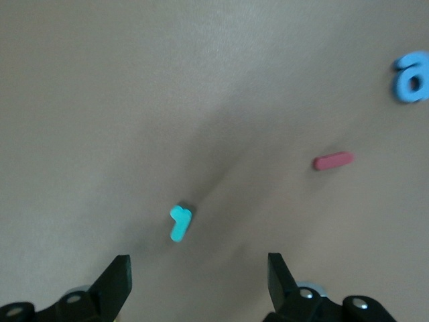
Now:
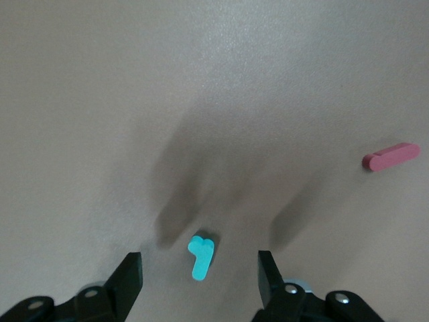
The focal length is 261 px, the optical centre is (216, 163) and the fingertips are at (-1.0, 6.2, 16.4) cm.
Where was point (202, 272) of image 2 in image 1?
[179, 235]
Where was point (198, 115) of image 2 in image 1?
[191, 109]
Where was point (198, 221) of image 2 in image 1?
[180, 194]
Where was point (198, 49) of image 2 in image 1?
[198, 58]
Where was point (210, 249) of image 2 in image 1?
[188, 217]
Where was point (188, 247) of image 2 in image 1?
[170, 213]
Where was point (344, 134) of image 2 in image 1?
[301, 139]
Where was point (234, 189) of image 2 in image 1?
[213, 172]
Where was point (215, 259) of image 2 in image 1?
[191, 226]
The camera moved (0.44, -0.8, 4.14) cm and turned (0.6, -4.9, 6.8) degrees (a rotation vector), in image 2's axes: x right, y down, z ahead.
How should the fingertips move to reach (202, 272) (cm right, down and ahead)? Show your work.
In image 1: (179, 235)
Lens distortion: small
Corrected for the turn = (179, 235) rotated by (-0.6, 4.9, -6.8) degrees = (210, 240)
Parallax in y = 240 - 272 = -32 px
Pixels from centre = 240 - 163 = 77 px
Depth = (focal length * move down - pixels from centre * move ahead) / parallax = (261 * (-0.8) - 77 * 4.14) / (-32) = (-208.8 - 318.78) / (-32) = -527.58 / (-32) = 16.5 cm
Right of the camera = (x - centre x) * depth / focal length = (202 - 216) * 16.5 / 261 = -0.9 cm
Down from the camera = (y - centre y) * depth / focal length = (272 - 163) * 16.5 / 261 = 6.9 cm
From the fingertips = (right, down, depth) - fingertips = (-0.9, 6.9, 16.5) - (-1.0, 6.2, 16.4) = (0.1, 0.7, 0.1) cm
If I closed now, would that point be between the fingertips? yes
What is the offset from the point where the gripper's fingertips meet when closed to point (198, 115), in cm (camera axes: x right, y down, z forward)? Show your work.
In image 1: (191, 109)
Lens distortion: small
Corrected for the turn = (191, 109) rotated by (-0.6, 4.9, -6.8) degrees = (207, 114)
Parallax in x = 207 - 198 = 9 px, too small to triangulate
Estimated depth: about 15.1 cm
Right of the camera = (x - centre x) * depth / focal length = (198 - 216) * 15.1 / 261 = -1.0 cm
Down from the camera = (y - centre y) * depth / focal length = (115 - 163) * 15.1 / 261 = -2.8 cm
From the fingertips = (right, down, depth) - fingertips = (-1.0, -2.8, 15.1) - (-1.0, 6.2, 16.4) = (0.0, -9.0, -1.3) cm
If I closed now, would that point be between the fingertips? no
